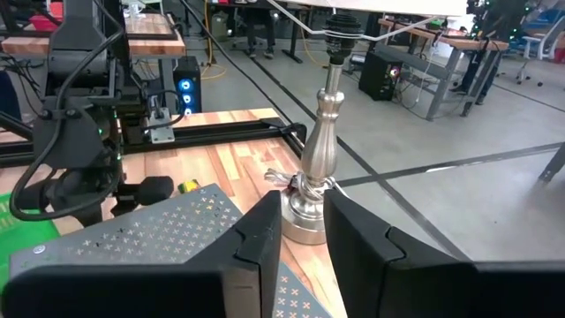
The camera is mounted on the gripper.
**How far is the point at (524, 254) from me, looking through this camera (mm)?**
1588 millimeters

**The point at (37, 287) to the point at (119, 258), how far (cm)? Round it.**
29 centimeters

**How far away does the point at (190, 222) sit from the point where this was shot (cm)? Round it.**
33 centimeters

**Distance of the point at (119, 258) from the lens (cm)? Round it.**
28 centimeters

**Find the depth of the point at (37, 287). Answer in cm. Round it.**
3 centimeters

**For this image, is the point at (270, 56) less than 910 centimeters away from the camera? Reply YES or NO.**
YES

